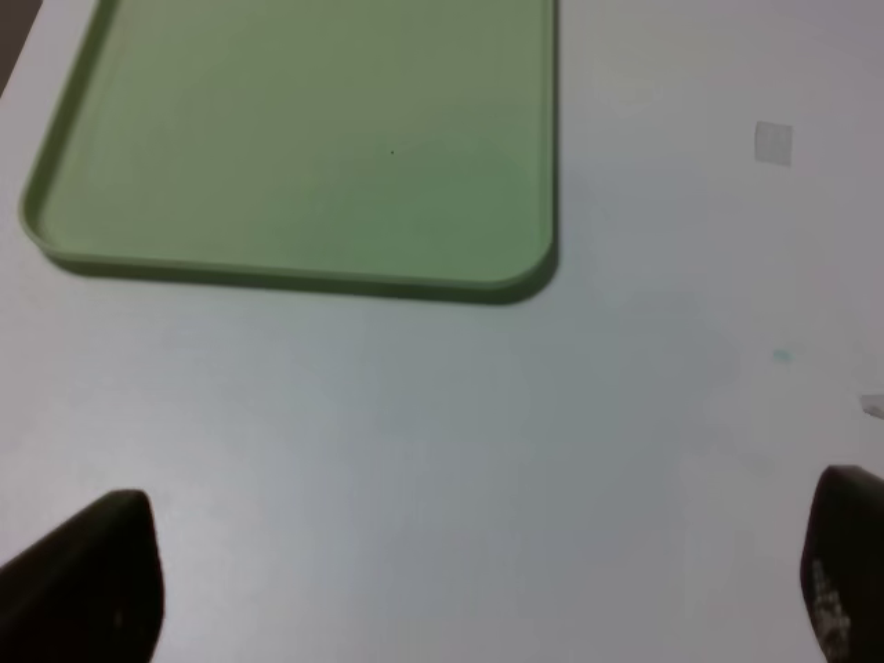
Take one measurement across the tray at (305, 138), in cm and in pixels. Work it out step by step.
True size ~ 27.1 cm
Edge pixels: (39, 151), (557, 151)
Size in the image = 557 - 39 = 518 px
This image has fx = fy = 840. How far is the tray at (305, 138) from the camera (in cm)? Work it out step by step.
Depth = focal length * true size / size in the image = 840 * 27.1 / 518 = 43.9 cm
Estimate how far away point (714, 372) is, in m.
0.399
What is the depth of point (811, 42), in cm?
51.1
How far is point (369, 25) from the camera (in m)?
0.501
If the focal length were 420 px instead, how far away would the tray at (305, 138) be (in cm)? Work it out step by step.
Depth = focal length * true size / size in the image = 420 * 27.1 / 518 = 22.0 cm
